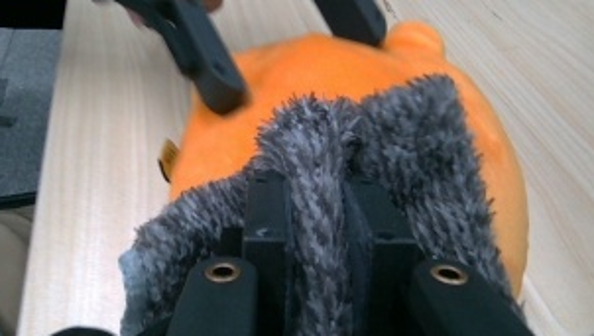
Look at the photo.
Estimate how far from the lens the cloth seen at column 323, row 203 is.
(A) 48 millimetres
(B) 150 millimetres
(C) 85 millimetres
C

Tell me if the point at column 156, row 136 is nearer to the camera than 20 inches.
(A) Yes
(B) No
A

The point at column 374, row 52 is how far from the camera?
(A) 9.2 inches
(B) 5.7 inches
B

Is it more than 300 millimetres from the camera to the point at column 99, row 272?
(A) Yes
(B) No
B

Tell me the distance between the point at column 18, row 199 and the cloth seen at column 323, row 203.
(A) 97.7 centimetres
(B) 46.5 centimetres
B

